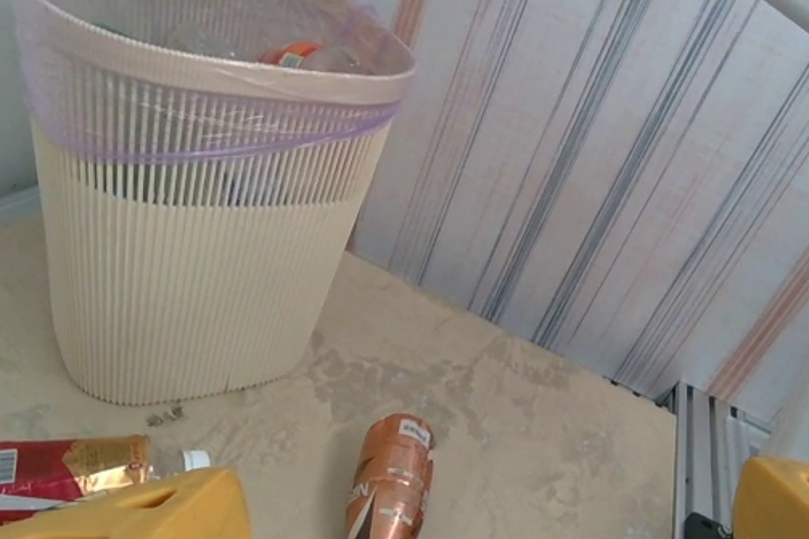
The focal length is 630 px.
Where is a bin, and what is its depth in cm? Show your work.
Pixel: (198, 266)
Opposite edges: (36, 165), (391, 120)
Size in pixels = √((391 - 36)² + (165 - 120)²) = 358 px
True size ≈ 22.3 cm
Depth = focal length × true size / size in pixels = 630 × 22.3 / 358 = 39.2 cm
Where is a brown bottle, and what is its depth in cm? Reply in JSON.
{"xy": [386, 496], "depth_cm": 44.3}
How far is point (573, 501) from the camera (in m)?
0.572
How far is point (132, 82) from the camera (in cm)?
32.5
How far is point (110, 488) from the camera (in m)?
0.381
